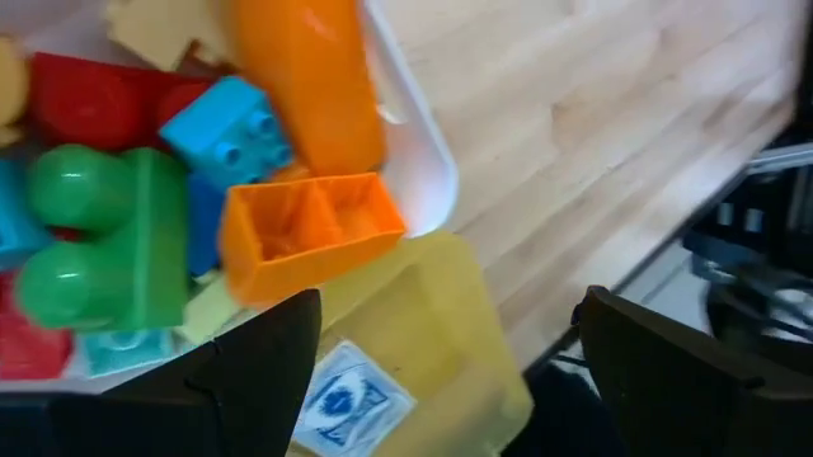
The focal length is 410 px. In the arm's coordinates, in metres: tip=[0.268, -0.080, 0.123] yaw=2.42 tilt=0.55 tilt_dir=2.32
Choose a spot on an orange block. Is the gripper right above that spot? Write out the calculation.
Orange block: pixel (309, 227)
Where the gripper would land: (356, 231)
Error right in the picture ≈ -0.012 m
Error up in the picture ≈ -0.003 m
Picture right, in the arm's axes = (cos(yaw), sin(yaw)) = (cos(2.42), sin(2.42)) = (-0.751, 0.661)
Picture up, in the arm's axes = (-sin(yaw), cos(yaw)) = (-0.661, -0.751)
Move = error right × picture right + error up × picture up = -0.012 × (-0.751, 0.661) + (-0.003) × (-0.661, -0.751) = (0.011, -0.006) m
New position = tip + move = (0.268, -0.080) + (0.011, -0.006) = (0.279, -0.086) m
Distance to move = √(0.011² + (-0.006)²) = 0.013 m
Lined up (within 0.02 m)? 0.013 < 0.02, so yes
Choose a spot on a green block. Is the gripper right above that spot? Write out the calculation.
Green block: pixel (103, 283)
Where the gripper would land: (356, 231)
Error right in the picture ≈ -0.082 m
Error up in the picture ≈ -0.005 m
Picture right, in the arm's axes = (cos(yaw), sin(yaw)) = (cos(2.42), sin(2.42)) = (-0.751, 0.661)
Picture up, in the arm's axes = (-sin(yaw), cos(yaw)) = (-0.661, -0.751)
Move = error right × picture right + error up × picture up = -0.082 × (-0.751, 0.661) + (-0.005) × (-0.661, -0.751) = (0.065, -0.050) m
New position = tip + move = (0.268, -0.080) + (0.065, -0.050) = (0.333, -0.130) m
Distance to move = √(0.065² + (-0.050)²) = 0.082 m
Lined up (within 0.02 m)? 0.082 ≥ 0.02, so no
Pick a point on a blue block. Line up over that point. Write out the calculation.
Blue block: pixel (224, 132)
Where the gripper would land: (356, 231)
Error right in the picture ≈ -0.038 m
Error up in the picture ≈ 0.039 m
Picture right, in the arm's axes = (cos(yaw), sin(yaw)) = (cos(2.42), sin(2.42)) = (-0.751, 0.661)
Picture up, in the arm's axes = (-sin(yaw), cos(yaw)) = (-0.661, -0.751)
Move = error right × picture right + error up × picture up = -0.038 × (-0.751, 0.661) + 0.039 × (-0.661, -0.751) = (0.003, -0.054) m
New position = tip + move = (0.268, -0.080) + (0.003, -0.054) = (0.271, -0.134) m
Distance to move = √(0.003² + (-0.054)²) = 0.054 m
Lined up before the move (within 0.02 m)? 0.054 ≥ 0.02, so no
